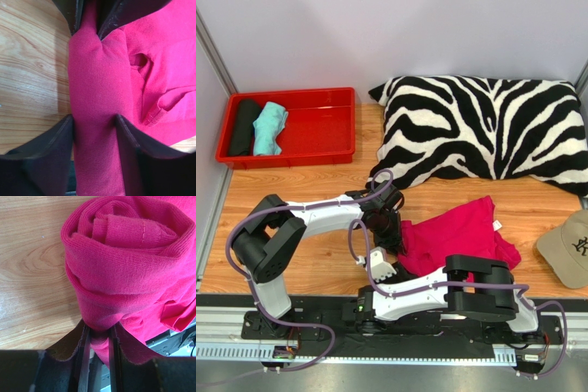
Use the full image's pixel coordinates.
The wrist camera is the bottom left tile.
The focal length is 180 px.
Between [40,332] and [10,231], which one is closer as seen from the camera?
[10,231]

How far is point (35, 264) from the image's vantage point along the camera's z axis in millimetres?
104

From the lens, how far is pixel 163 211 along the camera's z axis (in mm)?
96

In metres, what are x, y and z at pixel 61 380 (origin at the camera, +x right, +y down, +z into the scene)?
(-0.010, 0.023, 0.047)

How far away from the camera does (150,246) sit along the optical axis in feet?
0.303

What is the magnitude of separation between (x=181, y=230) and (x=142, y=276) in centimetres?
3.3

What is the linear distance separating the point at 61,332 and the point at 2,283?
7.7 centimetres

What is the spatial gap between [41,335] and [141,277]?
106 mm

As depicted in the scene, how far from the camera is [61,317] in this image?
0.149 meters

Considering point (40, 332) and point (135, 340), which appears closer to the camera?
point (135, 340)

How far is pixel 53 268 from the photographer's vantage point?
0.111m

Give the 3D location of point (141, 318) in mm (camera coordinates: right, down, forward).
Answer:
(46, 25, 184)

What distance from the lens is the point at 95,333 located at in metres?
0.124

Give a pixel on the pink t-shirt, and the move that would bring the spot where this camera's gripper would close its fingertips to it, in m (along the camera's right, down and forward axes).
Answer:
(120, 277), offset (0.010, -0.028, -0.060)

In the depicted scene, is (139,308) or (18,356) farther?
(139,308)

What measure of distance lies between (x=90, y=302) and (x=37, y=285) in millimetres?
39

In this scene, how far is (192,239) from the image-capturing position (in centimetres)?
9.3

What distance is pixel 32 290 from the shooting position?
116mm
